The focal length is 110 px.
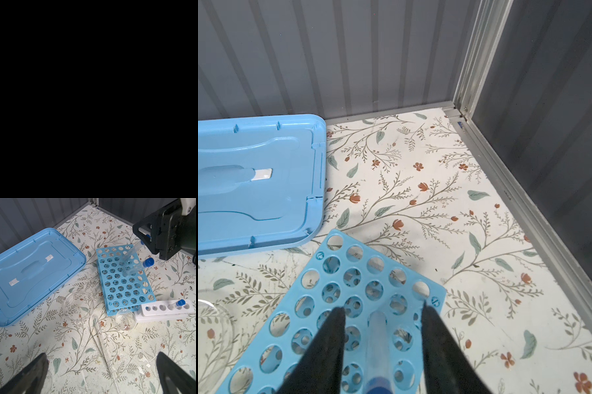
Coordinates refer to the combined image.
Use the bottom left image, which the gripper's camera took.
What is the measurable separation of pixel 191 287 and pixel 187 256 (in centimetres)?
13.2

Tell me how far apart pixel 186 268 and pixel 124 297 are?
0.975 ft

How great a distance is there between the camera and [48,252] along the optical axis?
1.394 feet

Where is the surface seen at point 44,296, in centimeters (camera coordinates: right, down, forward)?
(-17.0, 0.1, 35.4)

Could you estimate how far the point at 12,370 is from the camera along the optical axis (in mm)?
282

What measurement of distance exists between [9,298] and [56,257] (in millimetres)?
196

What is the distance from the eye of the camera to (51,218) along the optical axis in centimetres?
48.9

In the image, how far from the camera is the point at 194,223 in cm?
15.1

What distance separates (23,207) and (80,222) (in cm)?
21.5

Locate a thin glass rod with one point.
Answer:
(104, 350)

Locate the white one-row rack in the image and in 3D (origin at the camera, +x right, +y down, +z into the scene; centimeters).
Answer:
(165, 310), at (18.1, 3.5, 28.9)

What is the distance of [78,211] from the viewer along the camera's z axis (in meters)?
0.55

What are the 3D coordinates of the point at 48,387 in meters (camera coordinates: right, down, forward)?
(-0.117, 0.205, 0.266)

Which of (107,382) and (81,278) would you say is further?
(81,278)

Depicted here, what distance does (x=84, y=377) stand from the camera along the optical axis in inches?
10.75

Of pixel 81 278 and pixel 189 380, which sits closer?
pixel 189 380

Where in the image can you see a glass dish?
[79, 306]

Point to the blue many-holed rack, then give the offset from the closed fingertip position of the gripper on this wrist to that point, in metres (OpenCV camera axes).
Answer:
(126, 281), offset (0.079, -0.090, 0.218)

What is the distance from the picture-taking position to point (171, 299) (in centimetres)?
35.2

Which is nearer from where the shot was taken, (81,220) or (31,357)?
(31,357)

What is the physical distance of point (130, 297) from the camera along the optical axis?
0.29 metres

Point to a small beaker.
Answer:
(125, 320)
